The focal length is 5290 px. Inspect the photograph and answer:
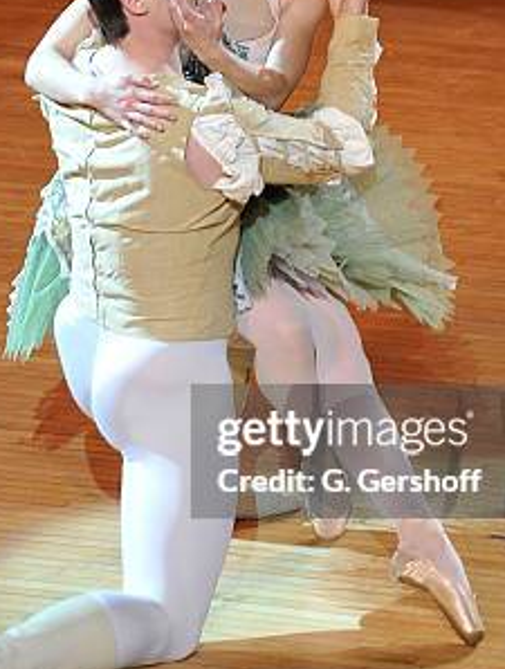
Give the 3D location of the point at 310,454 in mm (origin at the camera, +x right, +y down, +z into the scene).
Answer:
(87, 179, 7889)

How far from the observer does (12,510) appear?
26.3 feet

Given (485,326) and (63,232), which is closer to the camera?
(63,232)

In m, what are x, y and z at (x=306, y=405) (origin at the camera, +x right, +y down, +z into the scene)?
(0.08, 0.10, 7.76)

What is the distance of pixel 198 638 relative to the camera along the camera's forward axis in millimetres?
7225

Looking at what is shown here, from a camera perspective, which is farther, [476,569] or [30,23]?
[30,23]

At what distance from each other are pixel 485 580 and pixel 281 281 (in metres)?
0.54

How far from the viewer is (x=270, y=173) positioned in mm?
7165

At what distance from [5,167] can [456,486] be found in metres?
2.78

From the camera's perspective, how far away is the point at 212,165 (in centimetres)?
702

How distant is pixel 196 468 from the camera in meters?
7.10

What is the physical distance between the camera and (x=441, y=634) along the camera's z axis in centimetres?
737

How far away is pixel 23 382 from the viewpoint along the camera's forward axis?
8.90 metres

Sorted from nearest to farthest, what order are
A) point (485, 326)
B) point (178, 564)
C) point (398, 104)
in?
point (178, 564), point (485, 326), point (398, 104)

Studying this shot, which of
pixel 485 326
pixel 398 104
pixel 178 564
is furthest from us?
pixel 398 104

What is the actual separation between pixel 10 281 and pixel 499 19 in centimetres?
343

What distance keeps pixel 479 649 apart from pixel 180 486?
51 cm

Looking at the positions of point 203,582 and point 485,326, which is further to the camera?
point 485,326

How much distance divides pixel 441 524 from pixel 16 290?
833 mm

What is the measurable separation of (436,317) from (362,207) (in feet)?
0.77

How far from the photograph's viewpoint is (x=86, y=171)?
7285mm

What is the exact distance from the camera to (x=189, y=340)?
283 inches

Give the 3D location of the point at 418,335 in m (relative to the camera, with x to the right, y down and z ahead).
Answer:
(0.29, 0.00, 9.32)
